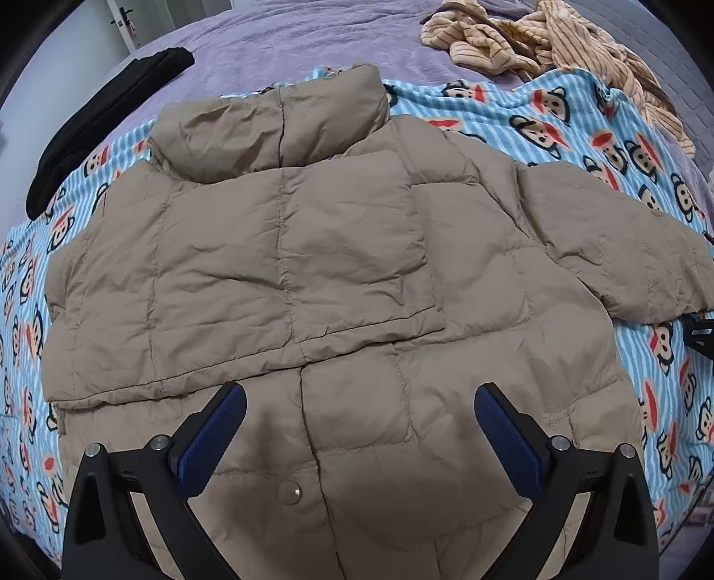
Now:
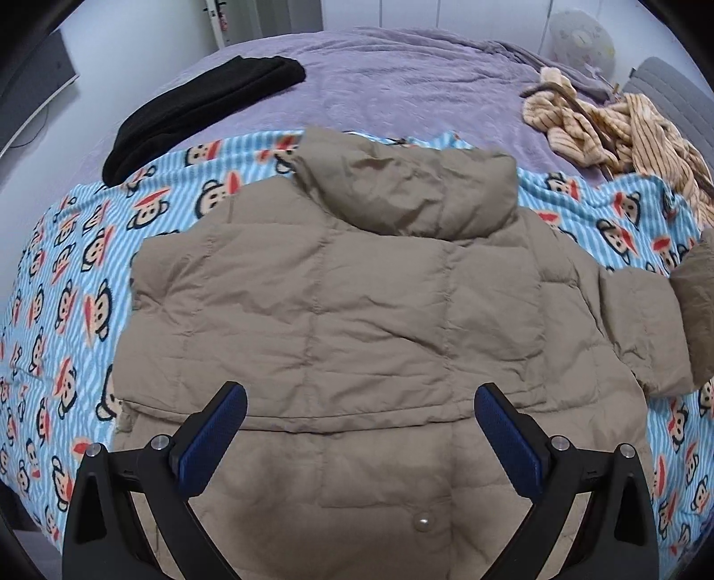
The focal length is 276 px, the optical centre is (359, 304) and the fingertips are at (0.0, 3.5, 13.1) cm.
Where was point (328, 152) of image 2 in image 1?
[170, 122]
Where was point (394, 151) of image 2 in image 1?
[244, 100]
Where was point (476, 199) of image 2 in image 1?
[321, 115]
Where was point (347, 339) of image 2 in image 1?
[179, 293]
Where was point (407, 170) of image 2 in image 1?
[247, 111]
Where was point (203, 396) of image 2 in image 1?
[87, 378]
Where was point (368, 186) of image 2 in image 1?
[203, 140]
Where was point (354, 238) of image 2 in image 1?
[192, 194]
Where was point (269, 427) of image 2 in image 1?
[137, 397]
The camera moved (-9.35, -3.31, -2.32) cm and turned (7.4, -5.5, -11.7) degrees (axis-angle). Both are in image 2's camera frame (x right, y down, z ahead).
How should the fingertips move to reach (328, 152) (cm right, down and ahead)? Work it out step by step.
Match in image 1: (170, 122)
Lens distortion: too large to triangulate
Estimated depth ≈ 23.0 cm
Right of the camera ≈ -2.9 cm
Down from the camera ≈ -14.3 cm
Offset = (right, down, depth) - fingertips = (-2.9, -14.3, 23.0) - (0.0, 3.5, 13.1) = (-2.9, -17.8, 9.9) cm
Would the fingertips close on that exact spot? no
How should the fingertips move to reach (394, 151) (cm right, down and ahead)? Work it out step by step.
Match in image 1: (244, 100)
Lens distortion: too large to triangulate
Estimated depth ≈ 24.3 cm
Right of the camera ≈ 3.5 cm
Down from the camera ≈ -15.3 cm
Offset = (right, down, depth) - fingertips = (3.5, -15.3, 24.3) - (0.0, 3.5, 13.1) = (3.5, -18.8, 11.2) cm
Would the fingertips close on that exact spot? no
